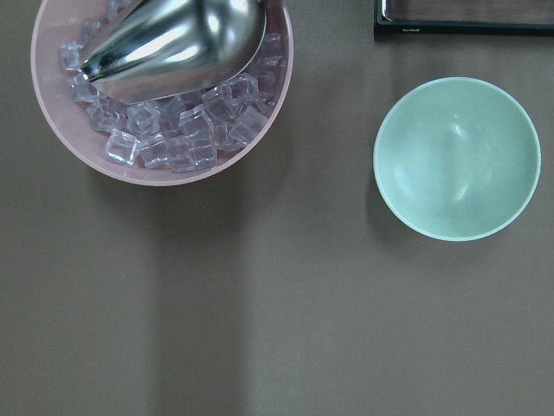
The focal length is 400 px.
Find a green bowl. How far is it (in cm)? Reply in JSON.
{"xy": [456, 152], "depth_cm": 38.0}
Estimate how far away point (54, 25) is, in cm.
31.7
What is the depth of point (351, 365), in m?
0.39
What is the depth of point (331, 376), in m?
0.39
